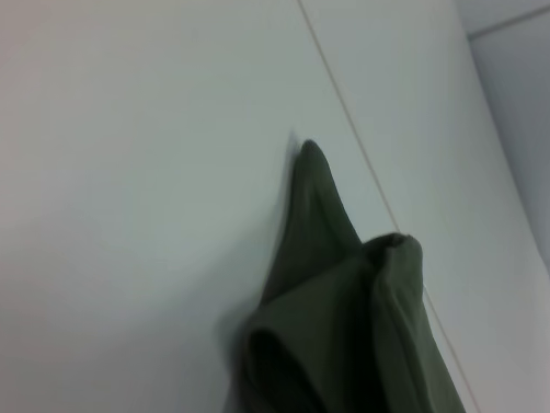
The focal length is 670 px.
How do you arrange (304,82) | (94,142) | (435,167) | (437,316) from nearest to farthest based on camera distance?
1. (94,142)
2. (304,82)
3. (437,316)
4. (435,167)

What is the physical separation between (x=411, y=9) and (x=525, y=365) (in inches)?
14.48

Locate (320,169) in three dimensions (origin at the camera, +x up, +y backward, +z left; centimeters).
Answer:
(1.7, -30.1, -2.0)

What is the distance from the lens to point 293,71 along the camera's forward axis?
321mm

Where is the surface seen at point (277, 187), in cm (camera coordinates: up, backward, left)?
(0.8, -27.4, -0.1)

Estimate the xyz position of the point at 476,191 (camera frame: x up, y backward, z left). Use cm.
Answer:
(1.5, -68.7, -20.2)

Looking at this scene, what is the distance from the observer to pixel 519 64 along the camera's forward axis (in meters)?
0.898

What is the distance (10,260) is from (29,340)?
18 millimetres

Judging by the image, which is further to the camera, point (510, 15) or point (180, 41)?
point (510, 15)

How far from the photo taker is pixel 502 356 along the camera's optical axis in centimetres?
59.3

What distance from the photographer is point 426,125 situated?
0.559m

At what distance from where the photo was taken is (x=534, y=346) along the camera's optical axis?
0.756 m

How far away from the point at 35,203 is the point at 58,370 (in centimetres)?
3.8

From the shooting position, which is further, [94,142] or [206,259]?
[206,259]

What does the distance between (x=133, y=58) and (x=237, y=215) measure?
0.066 meters

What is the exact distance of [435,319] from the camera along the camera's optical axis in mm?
434

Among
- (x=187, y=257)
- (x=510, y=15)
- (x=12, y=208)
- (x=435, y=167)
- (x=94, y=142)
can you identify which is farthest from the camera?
(x=510, y=15)

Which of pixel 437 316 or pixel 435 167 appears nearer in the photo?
pixel 437 316

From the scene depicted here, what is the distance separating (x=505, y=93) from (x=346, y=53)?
22.91 inches

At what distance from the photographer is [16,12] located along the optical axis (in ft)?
0.533

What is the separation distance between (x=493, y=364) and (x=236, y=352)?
39.7 centimetres

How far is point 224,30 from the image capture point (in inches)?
10.40

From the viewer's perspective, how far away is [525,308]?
0.775 m
